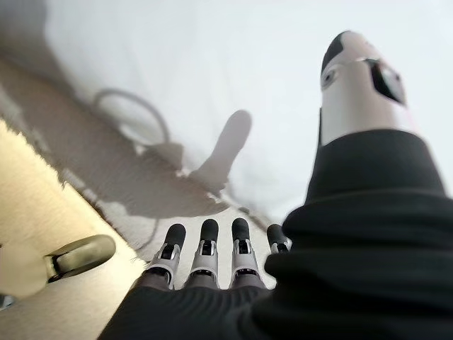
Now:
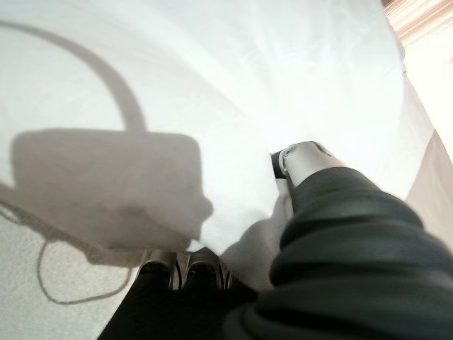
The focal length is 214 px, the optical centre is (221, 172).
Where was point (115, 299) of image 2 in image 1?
[304, 173]
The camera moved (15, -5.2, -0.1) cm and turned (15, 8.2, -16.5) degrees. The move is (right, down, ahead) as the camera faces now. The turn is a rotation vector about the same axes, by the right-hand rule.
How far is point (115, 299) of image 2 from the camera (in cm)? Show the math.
Match in image 1: (304, 173)
Lens distortion: small
Corrected for the turn = (304, 173) rotated by (-15, -8.2, 16.5) degrees = (262, 248)
Shift in x = 262 - 115 = 147 px
Pixels from centre = 262 - 221 = 41 px
Depth = (focal length · move right - pixels from centre · move ahead) / shift = (214 · 15 - 41 · (-0.1)) / 147 = (3210 - (-4.1)) / 147 = 3214.1 / 147 = 21.9 cm
